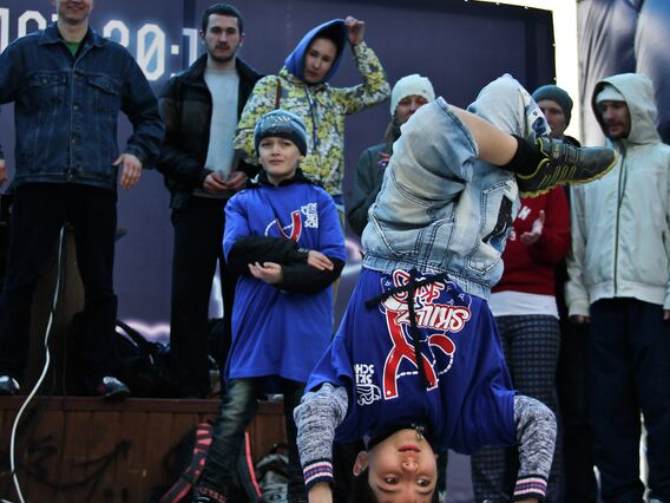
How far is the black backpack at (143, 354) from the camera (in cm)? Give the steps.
Edge pixels: (132, 327), (133, 395)
Actual size ≈ 32.1 cm
Size in pixels = √((133 − 132)² + (395 − 327)²) = 68 px
Focal length ≈ 2560 px
Depth = focal length × actual size ÷ size in pixels = 2560 × 32.1 ÷ 68 = 1208.5 cm
